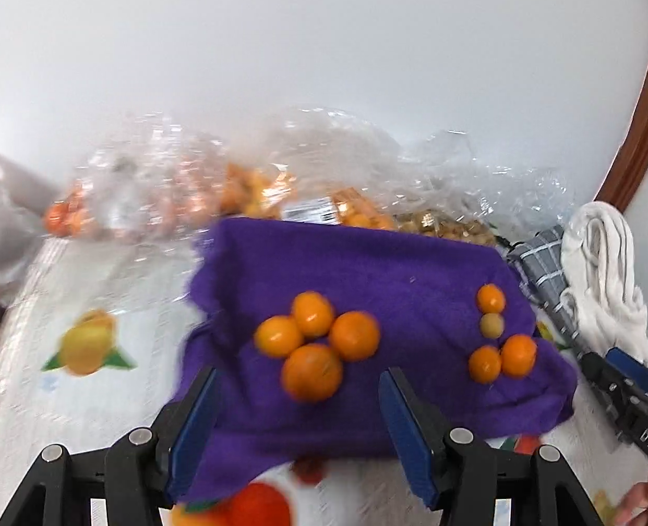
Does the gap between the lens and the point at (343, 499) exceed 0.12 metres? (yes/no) Yes
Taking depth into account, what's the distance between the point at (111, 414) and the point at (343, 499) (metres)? 0.177
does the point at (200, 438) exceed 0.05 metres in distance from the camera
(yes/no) Yes
